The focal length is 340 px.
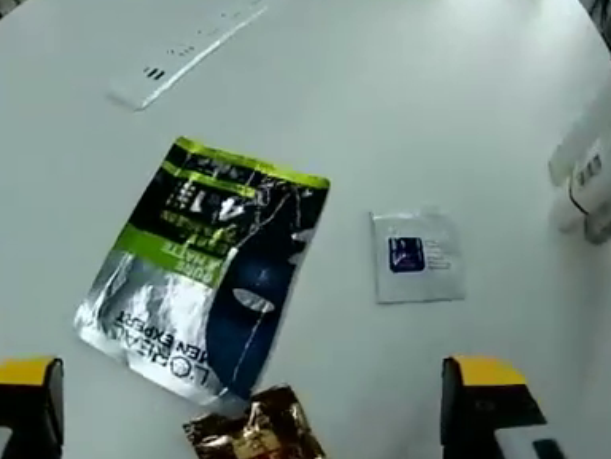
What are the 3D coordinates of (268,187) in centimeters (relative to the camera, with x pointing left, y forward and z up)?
(2.5, 22.3, 2.8)

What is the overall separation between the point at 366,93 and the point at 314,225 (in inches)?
5.37

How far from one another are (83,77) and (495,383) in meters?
0.403

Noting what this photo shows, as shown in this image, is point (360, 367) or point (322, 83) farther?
point (322, 83)

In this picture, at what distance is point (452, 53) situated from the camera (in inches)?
12.40

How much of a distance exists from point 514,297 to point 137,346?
0.248 m

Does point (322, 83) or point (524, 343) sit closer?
point (524, 343)

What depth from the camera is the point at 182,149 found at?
9.16 inches

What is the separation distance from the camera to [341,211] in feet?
0.722

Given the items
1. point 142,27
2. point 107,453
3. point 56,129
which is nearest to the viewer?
point 107,453

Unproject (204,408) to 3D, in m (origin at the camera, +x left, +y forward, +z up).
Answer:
(0.051, 0.160, -0.099)

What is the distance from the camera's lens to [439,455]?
0.156m

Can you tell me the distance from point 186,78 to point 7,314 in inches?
9.92

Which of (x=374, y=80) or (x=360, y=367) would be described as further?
(x=374, y=80)

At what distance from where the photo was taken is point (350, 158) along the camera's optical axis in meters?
0.239

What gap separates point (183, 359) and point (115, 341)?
45 mm

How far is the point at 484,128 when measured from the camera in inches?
10.48

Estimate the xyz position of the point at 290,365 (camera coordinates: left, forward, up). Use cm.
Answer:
(0.6, 17.6, -7.6)

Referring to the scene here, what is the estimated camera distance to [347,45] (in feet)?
0.992

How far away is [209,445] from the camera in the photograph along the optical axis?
0.150 meters

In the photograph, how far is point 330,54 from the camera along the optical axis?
29.3 centimetres

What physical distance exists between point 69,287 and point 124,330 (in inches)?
2.11

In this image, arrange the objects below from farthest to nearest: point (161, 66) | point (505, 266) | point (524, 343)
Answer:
point (161, 66), point (505, 266), point (524, 343)
